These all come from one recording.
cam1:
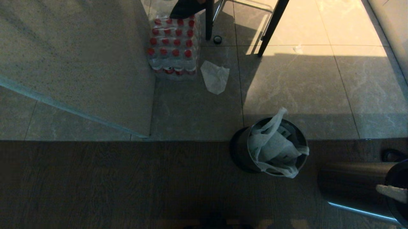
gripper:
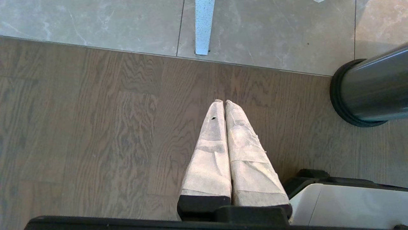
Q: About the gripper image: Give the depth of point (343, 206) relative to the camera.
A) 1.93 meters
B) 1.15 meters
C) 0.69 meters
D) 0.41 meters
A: D)
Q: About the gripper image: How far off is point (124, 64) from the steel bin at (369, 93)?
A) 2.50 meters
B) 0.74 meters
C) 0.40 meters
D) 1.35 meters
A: B)
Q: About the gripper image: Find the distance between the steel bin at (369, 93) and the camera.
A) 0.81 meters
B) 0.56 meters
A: B)
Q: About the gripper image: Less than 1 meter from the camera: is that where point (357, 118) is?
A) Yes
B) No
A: A)
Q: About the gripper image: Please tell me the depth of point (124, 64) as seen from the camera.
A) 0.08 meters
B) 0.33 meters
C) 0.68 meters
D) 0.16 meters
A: C)
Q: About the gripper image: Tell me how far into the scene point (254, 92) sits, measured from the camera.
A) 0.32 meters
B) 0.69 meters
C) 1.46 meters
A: B)
